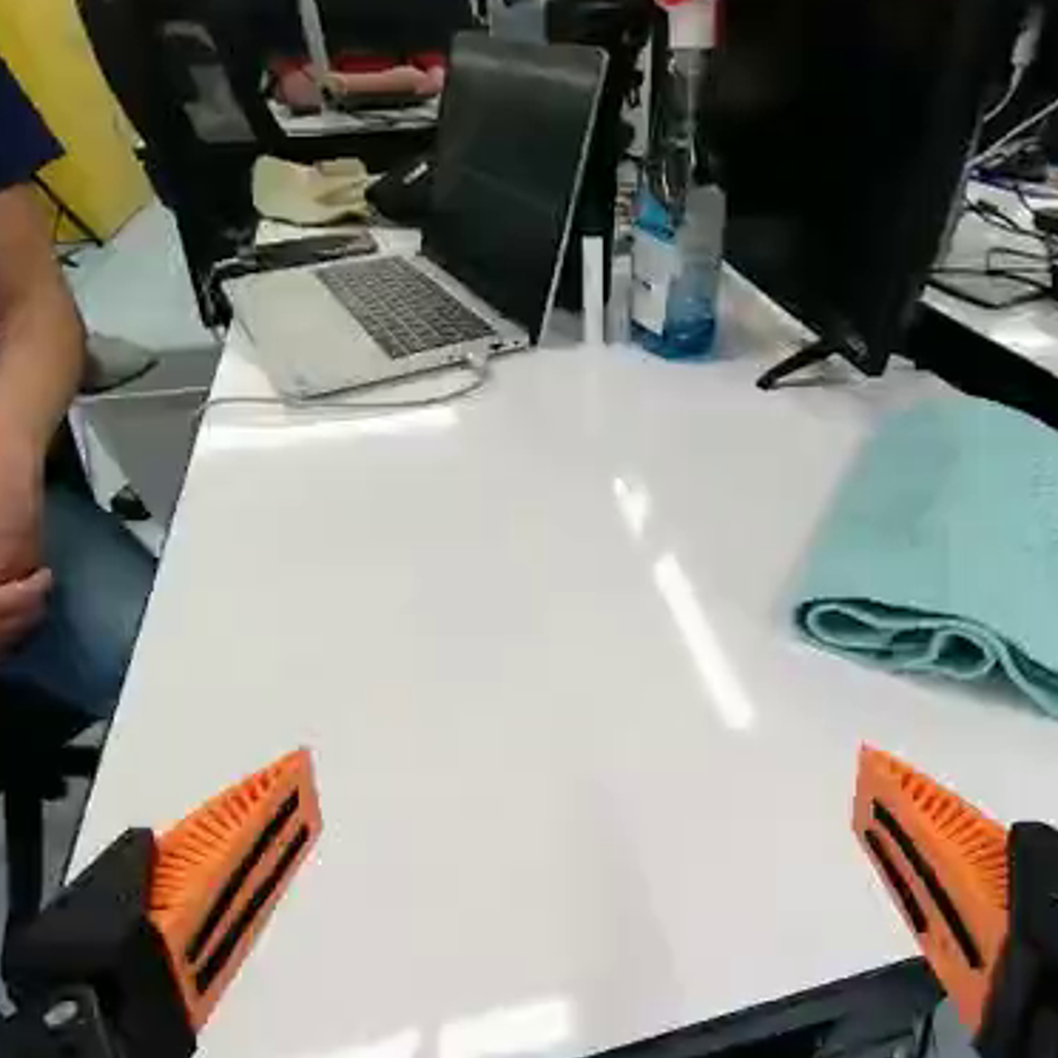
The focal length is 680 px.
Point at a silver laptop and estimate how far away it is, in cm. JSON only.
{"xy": [348, 319], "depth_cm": 64.9}
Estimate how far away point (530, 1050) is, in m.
0.213
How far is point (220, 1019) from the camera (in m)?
0.219
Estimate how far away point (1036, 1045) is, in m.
0.107
